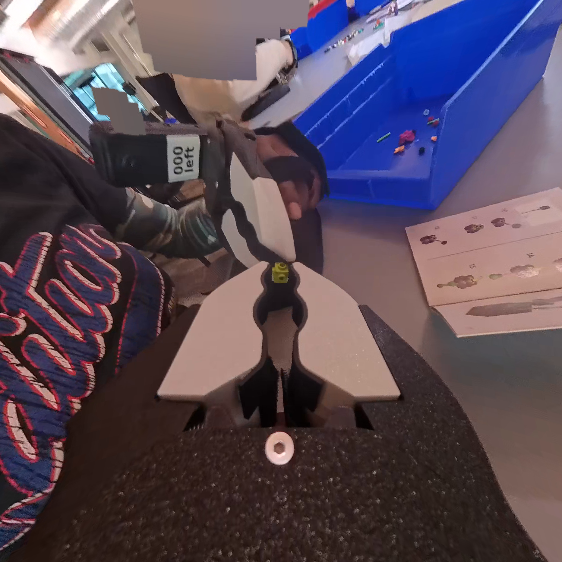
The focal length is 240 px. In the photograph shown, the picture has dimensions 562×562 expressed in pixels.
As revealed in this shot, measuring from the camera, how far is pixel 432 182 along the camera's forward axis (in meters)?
0.214

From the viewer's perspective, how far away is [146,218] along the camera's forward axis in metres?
0.385

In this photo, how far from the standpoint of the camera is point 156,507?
0.140ft

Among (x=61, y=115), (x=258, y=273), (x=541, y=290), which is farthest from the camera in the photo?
(x=61, y=115)

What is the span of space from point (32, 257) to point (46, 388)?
0.350 ft

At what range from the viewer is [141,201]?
38.3cm

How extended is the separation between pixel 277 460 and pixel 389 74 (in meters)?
0.548

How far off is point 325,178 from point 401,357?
0.187 metres

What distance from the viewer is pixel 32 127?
9.204ft

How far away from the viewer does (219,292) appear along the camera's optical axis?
0.103m

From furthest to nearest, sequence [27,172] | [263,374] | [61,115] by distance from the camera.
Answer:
1. [61,115]
2. [27,172]
3. [263,374]

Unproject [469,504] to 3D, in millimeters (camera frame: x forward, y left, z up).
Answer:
(43, -34, -40)

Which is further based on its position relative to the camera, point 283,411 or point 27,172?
point 27,172

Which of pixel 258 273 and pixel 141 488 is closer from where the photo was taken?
pixel 141 488

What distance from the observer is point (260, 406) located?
194mm

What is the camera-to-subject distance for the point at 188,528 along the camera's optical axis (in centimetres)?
4.0

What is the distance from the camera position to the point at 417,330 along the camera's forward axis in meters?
0.188

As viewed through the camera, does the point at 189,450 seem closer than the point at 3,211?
Yes

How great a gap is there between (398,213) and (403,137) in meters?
0.151

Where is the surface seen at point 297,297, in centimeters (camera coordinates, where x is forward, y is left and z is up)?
(10.0, -0.7, -0.7)

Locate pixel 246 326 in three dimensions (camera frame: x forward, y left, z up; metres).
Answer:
(0.086, 0.012, -0.016)

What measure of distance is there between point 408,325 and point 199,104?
3.310ft

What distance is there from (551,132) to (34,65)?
3.837 ft
